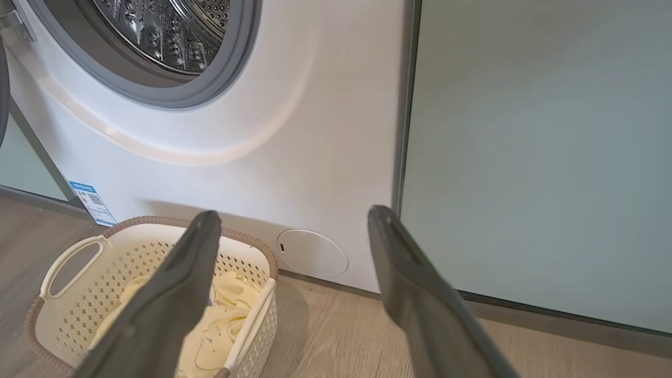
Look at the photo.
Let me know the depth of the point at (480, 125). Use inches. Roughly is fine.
I'd say 13 in.
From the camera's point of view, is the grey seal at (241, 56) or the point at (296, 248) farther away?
I'd go with the point at (296, 248).
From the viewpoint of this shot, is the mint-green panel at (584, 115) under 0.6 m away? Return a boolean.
True
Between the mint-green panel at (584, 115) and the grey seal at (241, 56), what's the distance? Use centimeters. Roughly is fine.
It's about 32 cm.
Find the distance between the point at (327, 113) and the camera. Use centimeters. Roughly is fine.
It's roughly 37 cm from the lens.
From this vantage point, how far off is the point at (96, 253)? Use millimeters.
About 500 mm from the camera.
